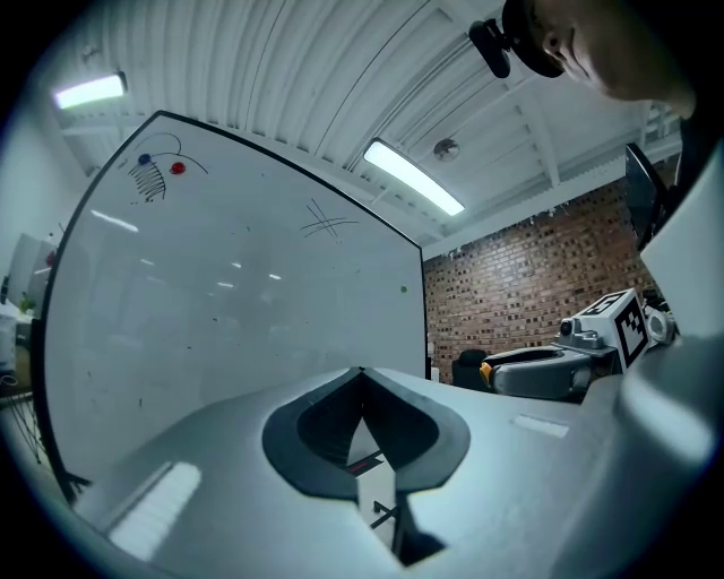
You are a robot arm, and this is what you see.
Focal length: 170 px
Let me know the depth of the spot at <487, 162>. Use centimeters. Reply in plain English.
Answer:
The z-distance from the camera to the spot at <487, 162> is 133.0 centimeters.
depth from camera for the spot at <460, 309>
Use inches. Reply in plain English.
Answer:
The distance between the lens and the spot at <460, 309> is 80.6 inches.
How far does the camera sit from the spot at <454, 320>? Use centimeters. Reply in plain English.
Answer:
The spot at <454, 320> has a depth from the camera of 209.6 centimeters.
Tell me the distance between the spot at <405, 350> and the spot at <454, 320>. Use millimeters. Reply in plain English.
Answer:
Straight-line distance, the spot at <405, 350> to the spot at <454, 320>: 1809 millimeters.
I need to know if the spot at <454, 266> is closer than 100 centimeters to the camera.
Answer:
No.
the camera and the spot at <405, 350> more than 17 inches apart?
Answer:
Yes.
